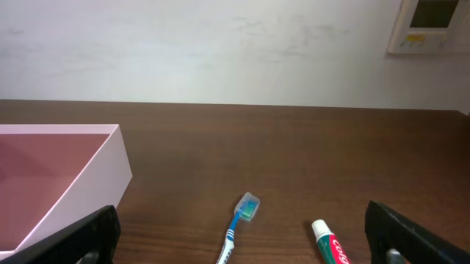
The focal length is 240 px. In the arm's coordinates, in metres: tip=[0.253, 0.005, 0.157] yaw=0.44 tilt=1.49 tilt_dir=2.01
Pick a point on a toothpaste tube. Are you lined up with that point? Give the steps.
Toothpaste tube: at (332, 250)
Going straight down, the gripper lands: below the image
Error right in the image: about 0.104 m
Error up in the image: about 0.089 m
Image right, in the arm's axes = (cos(yaw), sin(yaw)) = (cos(0.44), sin(0.44)) = (0.905, 0.426)
Image up, in the arm's axes = (-sin(yaw), cos(yaw)) = (-0.426, 0.905)
Move = error right * image right + error up * image up = 0.104 * (0.905, 0.426) + 0.089 * (-0.426, 0.905) = (0.056, 0.125) m
Target = tip + move = (0.253, 0.005) + (0.056, 0.125) = (0.309, 0.130) m
Length of the move = sqrt(0.056^2 + 0.125^2) = 0.137 m
Lined up (within 0.02 m)? 0.137 >= 0.02, so no
